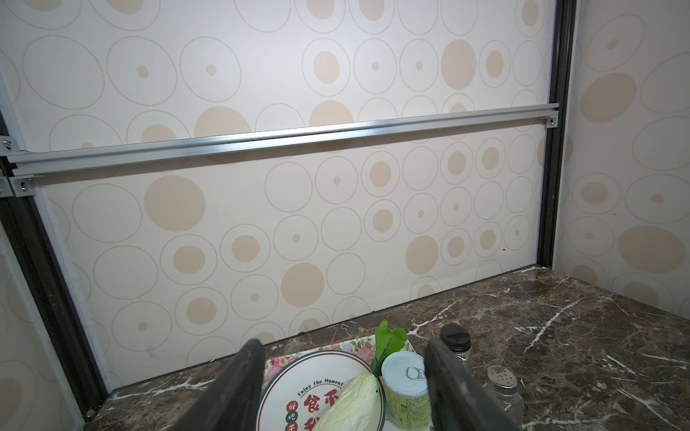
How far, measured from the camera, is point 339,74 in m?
0.520

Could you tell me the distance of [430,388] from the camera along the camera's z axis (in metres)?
0.088

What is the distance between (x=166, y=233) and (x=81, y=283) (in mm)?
169

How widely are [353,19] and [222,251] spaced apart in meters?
0.541

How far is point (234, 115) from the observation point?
1.569 feet

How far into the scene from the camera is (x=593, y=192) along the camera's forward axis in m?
0.647

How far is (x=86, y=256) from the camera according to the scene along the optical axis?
17.84 inches

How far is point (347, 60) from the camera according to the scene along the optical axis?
52.0 cm

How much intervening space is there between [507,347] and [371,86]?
0.575 meters

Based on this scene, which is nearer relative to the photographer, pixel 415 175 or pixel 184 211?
pixel 184 211

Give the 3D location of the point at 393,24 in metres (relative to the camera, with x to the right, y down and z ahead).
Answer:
(0.115, -0.398, 0.533)

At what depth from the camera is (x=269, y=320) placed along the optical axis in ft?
1.892

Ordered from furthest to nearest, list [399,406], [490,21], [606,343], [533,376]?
[490,21] > [606,343] > [533,376] > [399,406]

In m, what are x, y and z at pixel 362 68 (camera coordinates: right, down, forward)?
(0.044, -0.305, 0.532)

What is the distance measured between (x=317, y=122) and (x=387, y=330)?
41.1 cm

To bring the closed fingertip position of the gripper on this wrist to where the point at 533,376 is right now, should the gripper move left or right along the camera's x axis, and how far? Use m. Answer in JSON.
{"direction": "right", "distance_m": 0.318}

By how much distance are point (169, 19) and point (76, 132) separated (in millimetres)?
244

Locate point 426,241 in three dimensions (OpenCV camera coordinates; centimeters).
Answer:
(23.4, 6.8, 67.0)

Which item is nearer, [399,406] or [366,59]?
[399,406]

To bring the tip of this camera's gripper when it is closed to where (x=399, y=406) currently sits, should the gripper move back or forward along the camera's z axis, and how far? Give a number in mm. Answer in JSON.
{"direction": "forward", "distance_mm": 240}

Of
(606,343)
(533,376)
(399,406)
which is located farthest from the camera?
(606,343)

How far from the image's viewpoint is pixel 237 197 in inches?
20.13

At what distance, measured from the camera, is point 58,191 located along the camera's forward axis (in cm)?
42.3

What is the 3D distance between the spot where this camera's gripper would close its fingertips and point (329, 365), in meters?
0.407

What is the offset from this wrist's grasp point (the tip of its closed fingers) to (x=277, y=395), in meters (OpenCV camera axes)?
(-0.107, 0.228, 0.305)

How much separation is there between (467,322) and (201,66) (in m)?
0.731

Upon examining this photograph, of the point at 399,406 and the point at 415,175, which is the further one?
the point at 415,175
